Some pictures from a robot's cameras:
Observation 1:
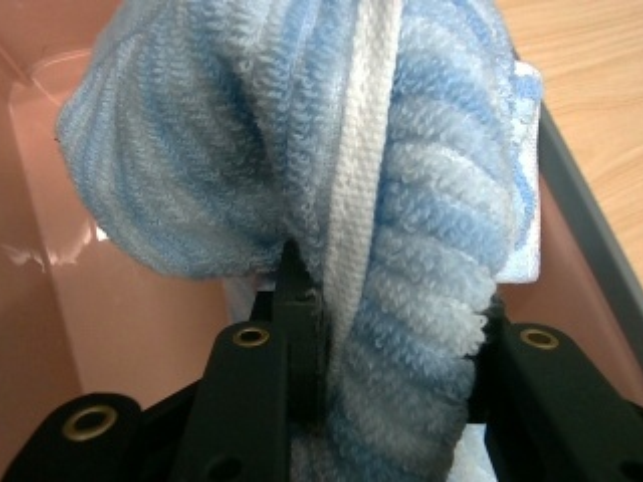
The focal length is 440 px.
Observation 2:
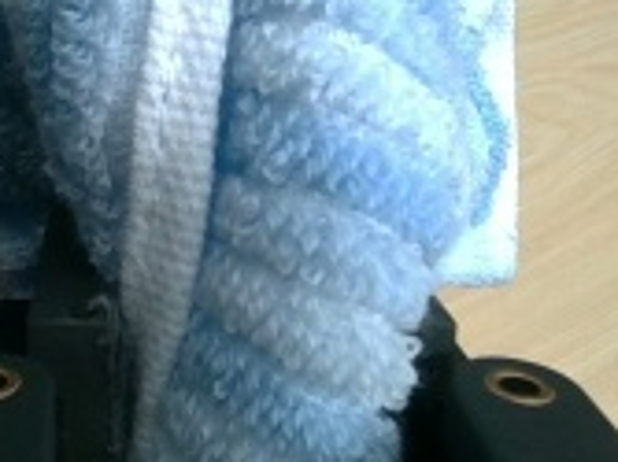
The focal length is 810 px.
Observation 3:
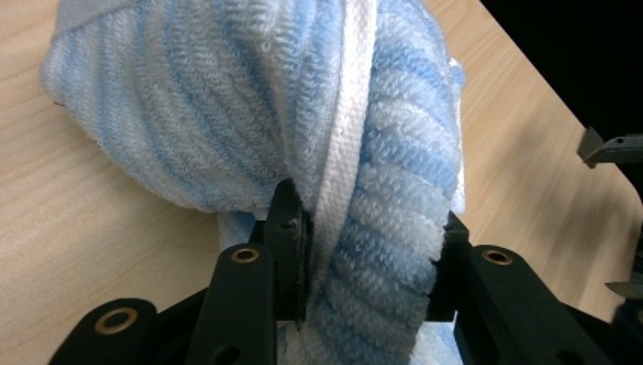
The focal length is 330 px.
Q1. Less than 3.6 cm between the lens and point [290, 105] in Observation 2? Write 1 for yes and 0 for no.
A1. 0

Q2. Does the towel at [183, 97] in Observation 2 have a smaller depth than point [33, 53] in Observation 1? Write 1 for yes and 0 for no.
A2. 1

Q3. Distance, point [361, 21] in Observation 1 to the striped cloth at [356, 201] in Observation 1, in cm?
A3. 3.1

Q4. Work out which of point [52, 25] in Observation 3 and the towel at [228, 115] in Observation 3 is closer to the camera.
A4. towel at [228, 115] in Observation 3

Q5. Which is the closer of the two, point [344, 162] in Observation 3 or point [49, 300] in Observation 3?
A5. point [344, 162] in Observation 3

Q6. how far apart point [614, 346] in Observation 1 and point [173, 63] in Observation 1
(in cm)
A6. 24.7

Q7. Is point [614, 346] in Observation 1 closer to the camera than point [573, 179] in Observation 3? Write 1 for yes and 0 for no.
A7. 1

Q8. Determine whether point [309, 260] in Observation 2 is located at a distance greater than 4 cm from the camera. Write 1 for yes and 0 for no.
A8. 1

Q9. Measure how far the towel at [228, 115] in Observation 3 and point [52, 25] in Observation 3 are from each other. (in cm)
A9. 12.7

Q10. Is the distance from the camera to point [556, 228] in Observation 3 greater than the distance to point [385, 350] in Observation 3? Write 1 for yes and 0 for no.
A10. 1

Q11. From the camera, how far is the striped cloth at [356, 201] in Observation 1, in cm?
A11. 7.5

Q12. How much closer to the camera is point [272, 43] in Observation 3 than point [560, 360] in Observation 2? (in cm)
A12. 28.6

